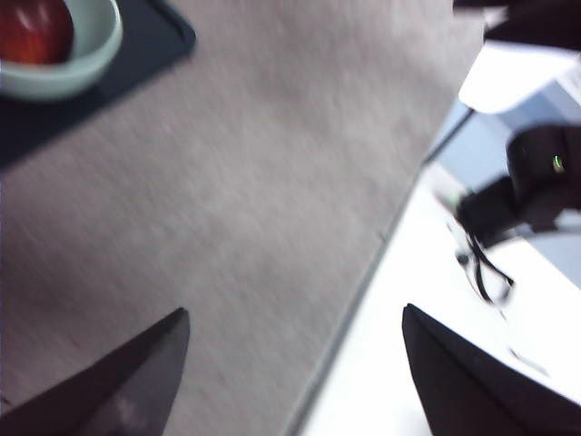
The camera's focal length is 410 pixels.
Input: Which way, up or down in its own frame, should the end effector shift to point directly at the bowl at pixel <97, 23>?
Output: Up.
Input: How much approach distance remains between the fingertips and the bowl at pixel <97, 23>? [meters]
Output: Approximately 0.239 m.
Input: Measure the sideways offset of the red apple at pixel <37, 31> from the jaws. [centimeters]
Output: 17.6 cm left.
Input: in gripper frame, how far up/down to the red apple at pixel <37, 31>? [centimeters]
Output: 9.2 cm up.
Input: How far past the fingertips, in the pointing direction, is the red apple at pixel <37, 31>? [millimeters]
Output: Approximately 199 mm.
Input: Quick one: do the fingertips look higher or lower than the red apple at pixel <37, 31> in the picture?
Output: Lower.
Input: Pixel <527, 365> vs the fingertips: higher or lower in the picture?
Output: Lower.
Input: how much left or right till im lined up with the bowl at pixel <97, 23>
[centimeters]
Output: 15.2 cm left.
